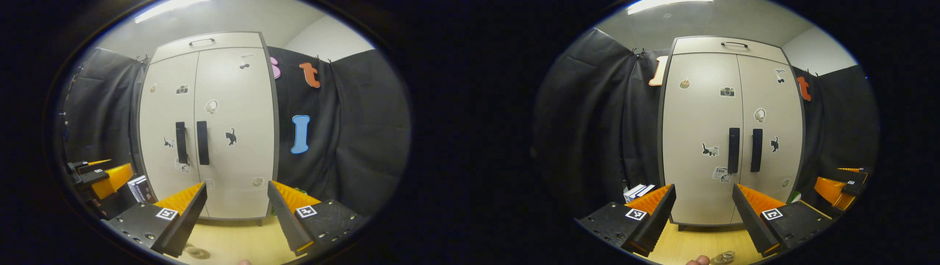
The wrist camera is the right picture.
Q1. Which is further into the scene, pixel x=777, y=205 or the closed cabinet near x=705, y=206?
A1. The closed cabinet near x=705, y=206 is further.

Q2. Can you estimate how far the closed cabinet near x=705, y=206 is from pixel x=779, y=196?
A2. Roughly 28.7 centimetres.

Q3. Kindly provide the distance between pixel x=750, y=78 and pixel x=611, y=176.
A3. It's about 93.1 centimetres.

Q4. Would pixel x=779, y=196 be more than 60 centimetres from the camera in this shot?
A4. no

